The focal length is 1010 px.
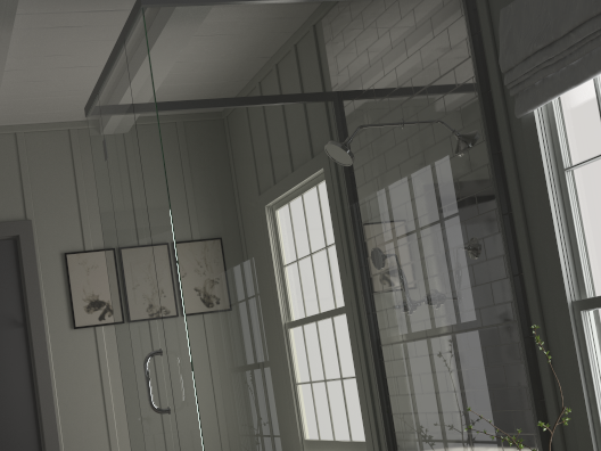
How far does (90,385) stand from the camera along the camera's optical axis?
5826 mm

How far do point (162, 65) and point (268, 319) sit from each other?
35.2 inches

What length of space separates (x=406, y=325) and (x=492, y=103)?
85cm

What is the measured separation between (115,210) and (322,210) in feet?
3.37

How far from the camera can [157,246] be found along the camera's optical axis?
134 inches

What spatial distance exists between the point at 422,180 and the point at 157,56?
1000 mm

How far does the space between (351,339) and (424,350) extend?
26 cm

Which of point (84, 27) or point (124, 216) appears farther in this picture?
point (84, 27)

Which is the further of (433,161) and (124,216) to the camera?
(124,216)

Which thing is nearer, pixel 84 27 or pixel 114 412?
pixel 84 27

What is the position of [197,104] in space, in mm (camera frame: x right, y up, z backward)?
(-337, 396, -3307)

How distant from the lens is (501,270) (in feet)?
11.8

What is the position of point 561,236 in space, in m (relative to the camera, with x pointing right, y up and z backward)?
(0.83, -0.04, -3.36)

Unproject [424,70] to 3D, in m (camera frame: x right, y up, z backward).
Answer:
(0.43, 0.54, -3.63)

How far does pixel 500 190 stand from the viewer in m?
3.62

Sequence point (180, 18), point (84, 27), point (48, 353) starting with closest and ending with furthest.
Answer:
point (180, 18) → point (84, 27) → point (48, 353)

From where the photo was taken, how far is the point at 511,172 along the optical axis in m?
3.56

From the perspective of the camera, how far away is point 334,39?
3.53 meters

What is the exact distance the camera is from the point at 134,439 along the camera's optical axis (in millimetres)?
4091

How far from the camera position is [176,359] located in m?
3.30

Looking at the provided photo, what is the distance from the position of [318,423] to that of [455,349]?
56 cm

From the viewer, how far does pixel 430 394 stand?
3.40 m

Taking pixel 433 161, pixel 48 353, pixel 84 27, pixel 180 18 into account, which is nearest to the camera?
pixel 180 18
